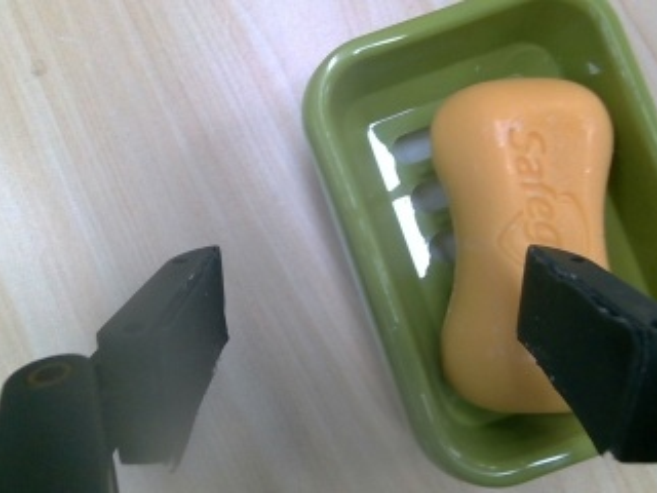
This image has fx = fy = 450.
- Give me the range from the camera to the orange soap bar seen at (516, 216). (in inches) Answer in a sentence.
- The estimated depth of the orange soap bar seen at (516, 216) from the camera is 5 in.
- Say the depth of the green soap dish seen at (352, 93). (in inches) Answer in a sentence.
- In this image, the depth of the green soap dish seen at (352, 93) is roughly 5 in.
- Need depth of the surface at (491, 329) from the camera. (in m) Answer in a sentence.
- Relative to the camera, the surface at (491, 329) sits at a depth of 0.12 m.
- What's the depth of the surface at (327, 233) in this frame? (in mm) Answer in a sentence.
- In camera coordinates, the surface at (327, 233) has a depth of 158 mm.
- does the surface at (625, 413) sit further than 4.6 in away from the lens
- Nope
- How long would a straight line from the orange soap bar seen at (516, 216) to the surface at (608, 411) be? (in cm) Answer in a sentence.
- The direct distance between the orange soap bar seen at (516, 216) and the surface at (608, 411) works out to 6 cm.
